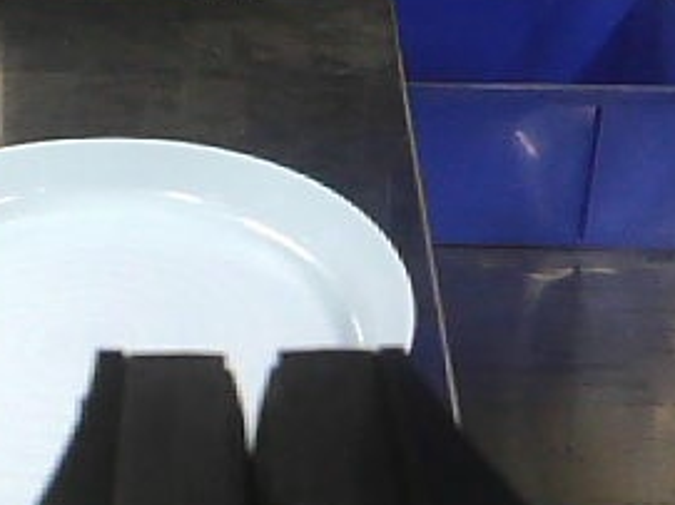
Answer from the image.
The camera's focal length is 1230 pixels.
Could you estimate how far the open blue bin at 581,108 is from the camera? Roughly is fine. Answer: ~1043 millimeters
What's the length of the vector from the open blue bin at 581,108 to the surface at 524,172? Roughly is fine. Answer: ~73 millimeters
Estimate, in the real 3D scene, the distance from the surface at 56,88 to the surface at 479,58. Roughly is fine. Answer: ~904 millimeters
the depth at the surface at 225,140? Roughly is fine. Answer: ~451 millimeters
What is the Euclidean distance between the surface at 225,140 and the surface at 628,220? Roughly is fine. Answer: ~698 millimeters
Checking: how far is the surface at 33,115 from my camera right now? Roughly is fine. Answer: ~465 millimeters
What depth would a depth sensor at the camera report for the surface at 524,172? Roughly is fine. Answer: ~1067 millimeters
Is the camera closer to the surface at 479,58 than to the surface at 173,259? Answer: No
